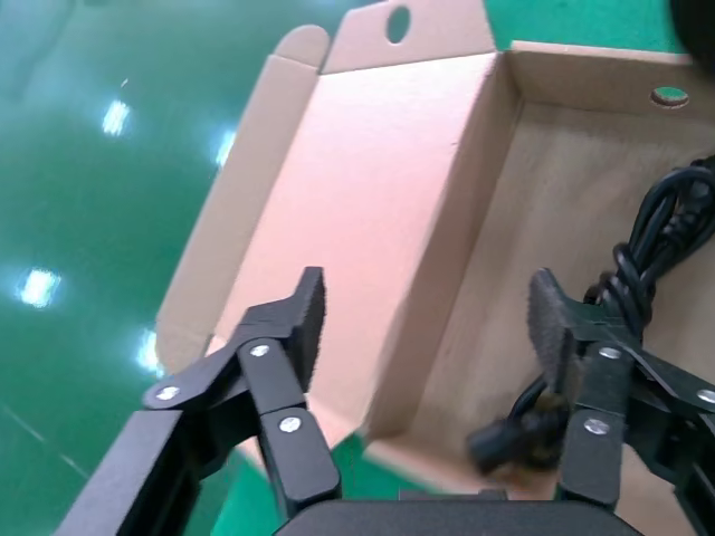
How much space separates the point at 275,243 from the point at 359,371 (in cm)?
12.2

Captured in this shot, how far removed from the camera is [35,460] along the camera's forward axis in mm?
429

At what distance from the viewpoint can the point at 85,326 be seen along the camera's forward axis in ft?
1.45

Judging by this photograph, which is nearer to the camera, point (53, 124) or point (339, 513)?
point (339, 513)

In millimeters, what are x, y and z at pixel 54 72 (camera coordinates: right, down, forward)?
(-324, -211, 550)

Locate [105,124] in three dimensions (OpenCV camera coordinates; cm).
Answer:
(-24.4, -14.0, 49.5)

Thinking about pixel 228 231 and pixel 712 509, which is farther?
pixel 228 231

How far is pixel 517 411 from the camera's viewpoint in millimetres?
254

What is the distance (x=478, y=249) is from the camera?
306 millimetres

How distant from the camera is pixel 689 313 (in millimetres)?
248

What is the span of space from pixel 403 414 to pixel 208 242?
21.6 centimetres

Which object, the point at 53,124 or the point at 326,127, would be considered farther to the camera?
the point at 53,124

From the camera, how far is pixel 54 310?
18.20 inches

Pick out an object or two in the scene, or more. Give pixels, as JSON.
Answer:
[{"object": "power cord", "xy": [665, 229]}]

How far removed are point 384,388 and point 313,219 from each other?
14.7 centimetres

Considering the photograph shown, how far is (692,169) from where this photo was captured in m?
0.23

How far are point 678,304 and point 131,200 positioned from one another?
1.431ft

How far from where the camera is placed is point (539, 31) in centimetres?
32.3
